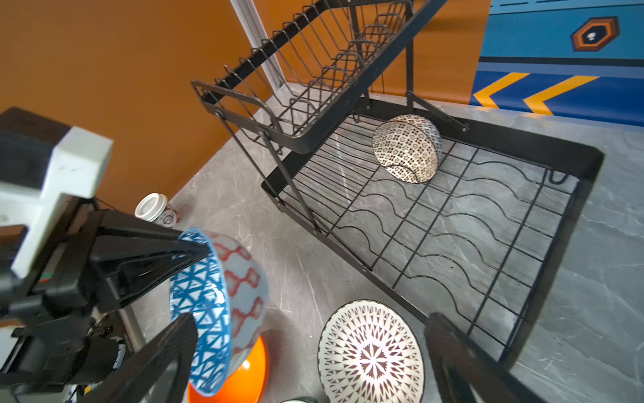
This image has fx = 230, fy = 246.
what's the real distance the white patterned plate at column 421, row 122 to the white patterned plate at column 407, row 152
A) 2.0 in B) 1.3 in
A
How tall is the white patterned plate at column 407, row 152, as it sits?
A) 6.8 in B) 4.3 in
B
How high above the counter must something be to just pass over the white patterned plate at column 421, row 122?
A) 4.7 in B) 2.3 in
A
